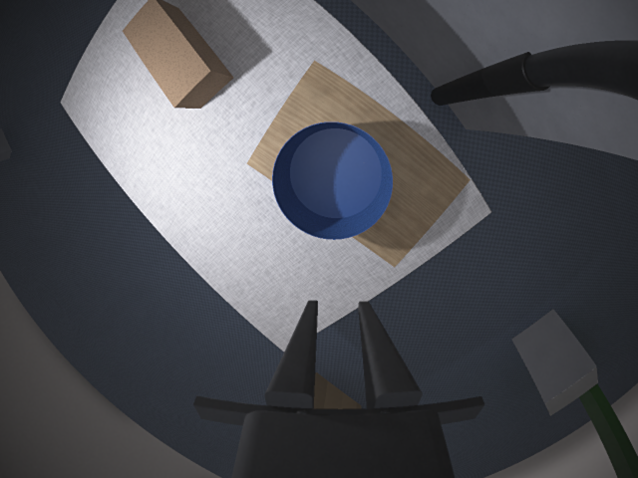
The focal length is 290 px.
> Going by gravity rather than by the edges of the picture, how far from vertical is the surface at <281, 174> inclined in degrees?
8
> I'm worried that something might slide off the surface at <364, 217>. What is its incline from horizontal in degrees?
81
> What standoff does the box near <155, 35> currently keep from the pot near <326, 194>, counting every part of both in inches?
7.7
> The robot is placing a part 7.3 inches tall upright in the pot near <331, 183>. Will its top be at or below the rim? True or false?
false
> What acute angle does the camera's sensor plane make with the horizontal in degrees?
24
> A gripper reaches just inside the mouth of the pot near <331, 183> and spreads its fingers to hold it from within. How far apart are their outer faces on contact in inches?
8.3
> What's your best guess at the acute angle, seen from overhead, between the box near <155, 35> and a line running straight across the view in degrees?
54
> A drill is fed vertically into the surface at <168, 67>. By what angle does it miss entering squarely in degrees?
0
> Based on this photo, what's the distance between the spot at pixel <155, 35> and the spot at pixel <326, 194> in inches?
19.5
